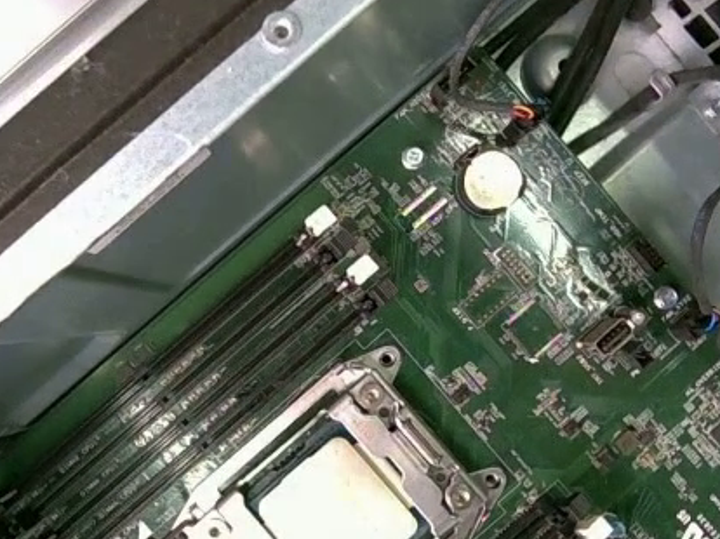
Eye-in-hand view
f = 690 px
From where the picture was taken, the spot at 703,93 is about 26.1 cm away.
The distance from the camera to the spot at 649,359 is 23.4 cm.
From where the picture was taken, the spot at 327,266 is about 23.2 cm away.
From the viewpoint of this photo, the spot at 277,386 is 22.9 cm away.
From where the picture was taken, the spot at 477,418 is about 23.8 cm away.
